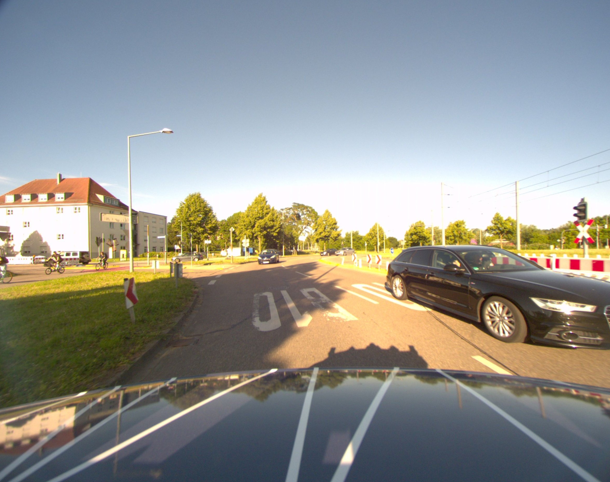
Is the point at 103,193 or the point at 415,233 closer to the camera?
the point at 103,193

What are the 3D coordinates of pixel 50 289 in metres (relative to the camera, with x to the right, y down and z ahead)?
(-10.77, 2.08, 10.61)

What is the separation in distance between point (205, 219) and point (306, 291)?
4121 cm

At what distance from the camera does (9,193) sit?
56.5 m

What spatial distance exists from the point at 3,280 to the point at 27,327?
1263 centimetres

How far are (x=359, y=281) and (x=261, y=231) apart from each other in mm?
35028

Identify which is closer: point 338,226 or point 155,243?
point 338,226

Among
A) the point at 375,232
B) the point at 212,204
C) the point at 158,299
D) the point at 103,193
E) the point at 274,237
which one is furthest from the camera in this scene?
the point at 375,232

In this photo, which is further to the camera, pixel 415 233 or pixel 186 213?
pixel 415 233

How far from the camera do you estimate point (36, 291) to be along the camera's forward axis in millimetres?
10200

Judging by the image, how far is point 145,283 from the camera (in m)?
11.2

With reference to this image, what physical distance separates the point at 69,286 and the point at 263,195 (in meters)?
37.2

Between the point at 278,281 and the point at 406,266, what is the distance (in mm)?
7011

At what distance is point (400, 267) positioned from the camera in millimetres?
6243

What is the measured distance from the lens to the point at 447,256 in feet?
17.4

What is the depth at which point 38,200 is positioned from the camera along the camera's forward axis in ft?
174

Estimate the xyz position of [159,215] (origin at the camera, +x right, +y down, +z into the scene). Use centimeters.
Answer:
(-4194, -728, 7136)

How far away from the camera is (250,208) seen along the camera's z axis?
151 ft

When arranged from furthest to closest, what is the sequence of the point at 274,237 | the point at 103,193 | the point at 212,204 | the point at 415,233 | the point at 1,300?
the point at 415,233, the point at 103,193, the point at 274,237, the point at 212,204, the point at 1,300

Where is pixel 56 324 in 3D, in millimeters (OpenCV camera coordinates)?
(-5439, 1845, 5452)

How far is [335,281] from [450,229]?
6867 cm

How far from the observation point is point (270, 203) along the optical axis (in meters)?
47.7

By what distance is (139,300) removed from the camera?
23.6ft
